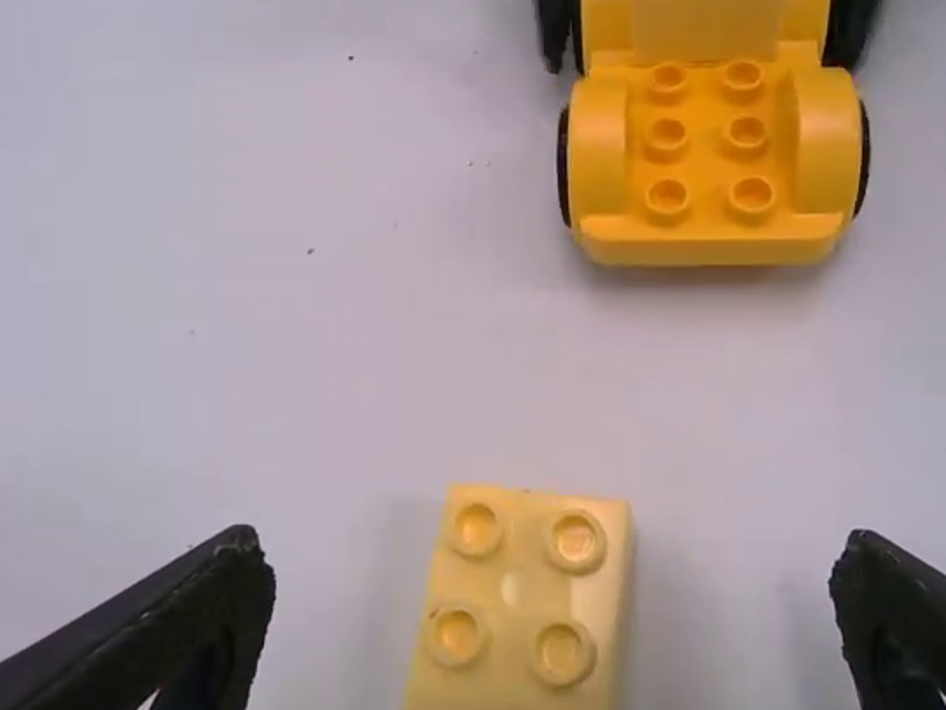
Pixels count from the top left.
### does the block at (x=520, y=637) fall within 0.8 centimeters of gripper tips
No

